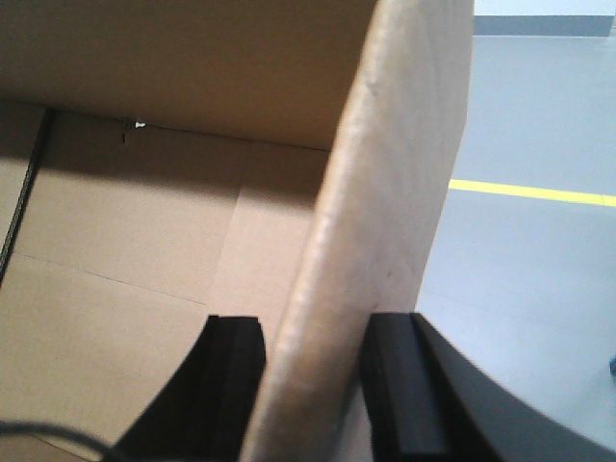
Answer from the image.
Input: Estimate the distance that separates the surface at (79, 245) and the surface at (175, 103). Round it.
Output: 15cm
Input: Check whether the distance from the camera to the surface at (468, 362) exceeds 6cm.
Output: yes
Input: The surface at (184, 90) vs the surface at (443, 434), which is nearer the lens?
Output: The surface at (443, 434) is nearer the lens.
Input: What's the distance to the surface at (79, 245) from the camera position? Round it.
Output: Approximately 39cm.
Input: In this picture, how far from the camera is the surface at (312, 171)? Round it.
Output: It's roughly 35cm from the lens.
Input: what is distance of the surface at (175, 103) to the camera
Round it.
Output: The depth is 33cm.
